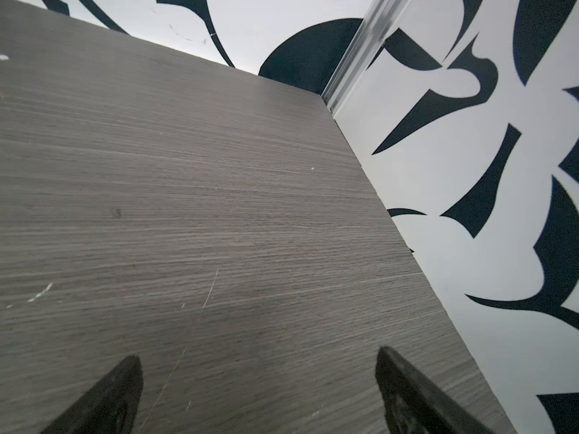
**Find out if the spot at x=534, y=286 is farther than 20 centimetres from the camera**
yes

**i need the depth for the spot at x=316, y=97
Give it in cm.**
44.6 centimetres

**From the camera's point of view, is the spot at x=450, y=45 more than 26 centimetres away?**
yes

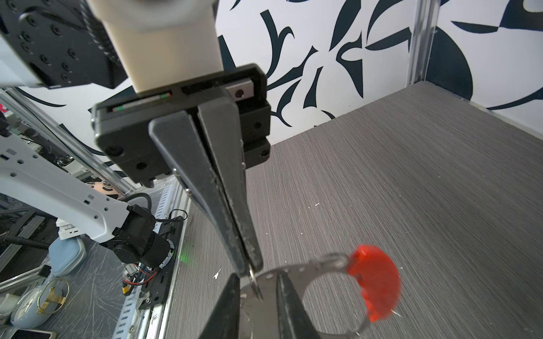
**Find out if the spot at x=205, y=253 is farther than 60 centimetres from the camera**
no

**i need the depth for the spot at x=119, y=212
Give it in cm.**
35.9 centimetres

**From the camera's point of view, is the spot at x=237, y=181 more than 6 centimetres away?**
yes

